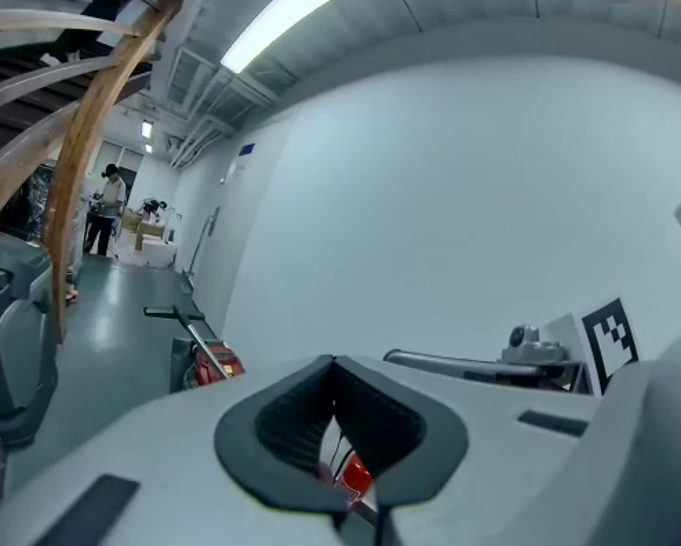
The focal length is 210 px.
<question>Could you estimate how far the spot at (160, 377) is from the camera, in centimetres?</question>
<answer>The depth is 102.3 centimetres.</answer>
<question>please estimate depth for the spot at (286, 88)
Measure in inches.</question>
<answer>It's about 67.0 inches away.</answer>
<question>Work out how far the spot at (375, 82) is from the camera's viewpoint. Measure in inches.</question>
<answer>38.9 inches, roughly.</answer>
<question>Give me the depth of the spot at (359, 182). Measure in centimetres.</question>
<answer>96.2 centimetres.</answer>
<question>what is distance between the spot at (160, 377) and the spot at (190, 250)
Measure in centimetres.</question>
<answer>Best guess: 230.3 centimetres.</answer>
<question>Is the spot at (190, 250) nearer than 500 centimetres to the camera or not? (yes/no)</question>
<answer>yes</answer>
